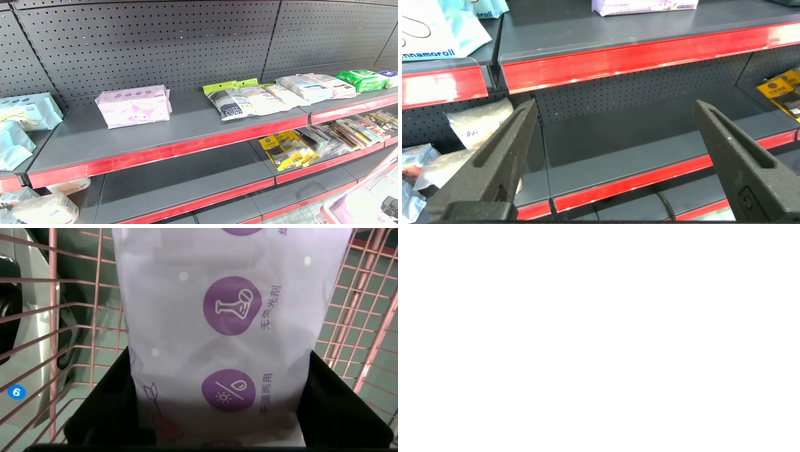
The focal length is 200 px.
> Between pixel (63, 322) and pixel (10, 308), what's the distance?
(a) 139 mm
(b) 99 mm
(c) 273 mm
(d) 195 mm
(a) 139 mm
> Between pixel (31, 253) and pixel (21, 263), what's the distance?
(a) 35 mm
(b) 55 mm
(a) 35 mm
> Between pixel (19, 332) and pixel (11, 365), what's the distance?
(a) 50 mm
(b) 72 mm
(c) 35 mm
(d) 103 mm
(d) 103 mm
> What distance is pixel (19, 332) from the camera at?
(a) 2094 mm
(b) 540 mm
(c) 1064 mm
(b) 540 mm
> depth from camera for pixel (40, 274)
(a) 514 mm
(b) 3432 mm
(c) 1823 mm
(d) 968 mm
(a) 514 mm
> Say the depth of pixel (63, 322).
(a) 65 mm
(b) 279 mm
(c) 135 mm
(d) 578 mm
(d) 578 mm
> From this vantage point, how far off is pixel (10, 308)?
(a) 556 mm
(b) 1074 mm
(c) 149 mm
(d) 288 mm
(a) 556 mm
> camera to pixel (31, 253) distance pls
(a) 500 mm
(b) 272 mm
(a) 500 mm
